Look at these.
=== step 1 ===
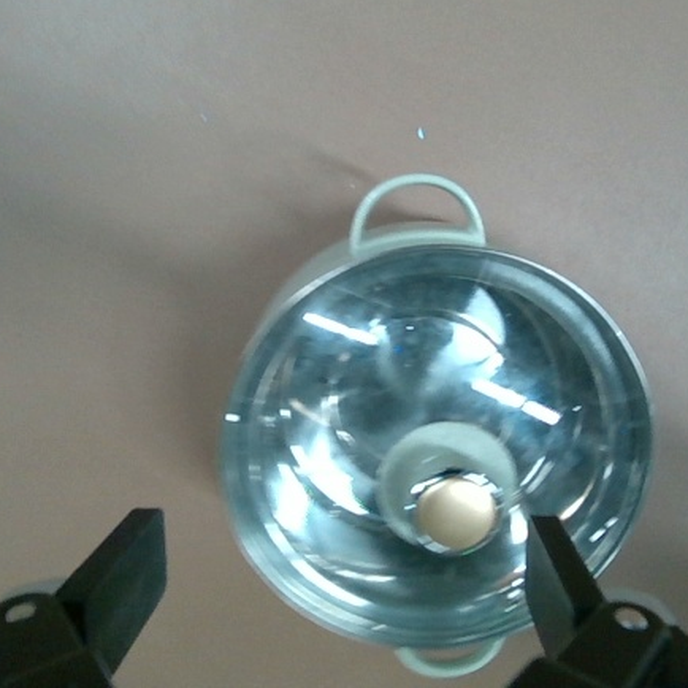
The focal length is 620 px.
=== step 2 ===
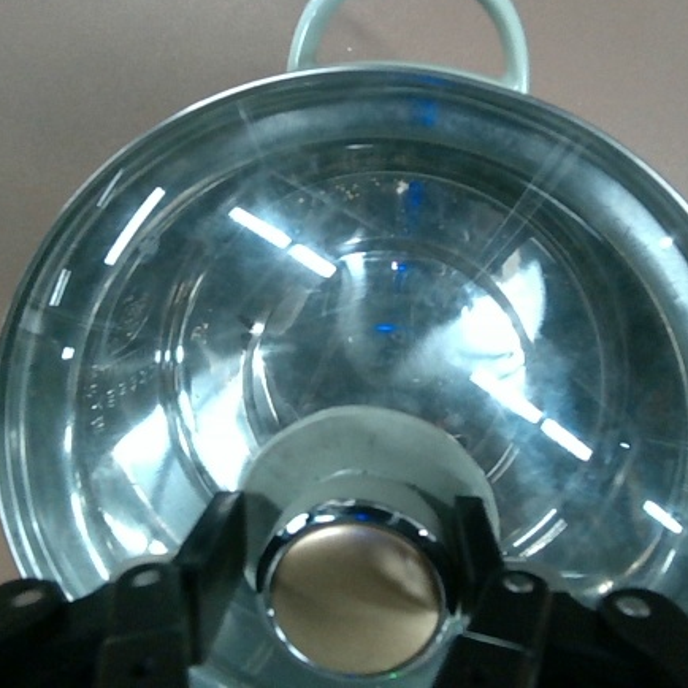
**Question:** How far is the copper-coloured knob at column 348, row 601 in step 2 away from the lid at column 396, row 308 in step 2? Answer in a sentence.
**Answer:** distance from the copper-coloured knob at column 348, row 601 in step 2 to the lid at column 396, row 308 in step 2 is roughly 0.129 m

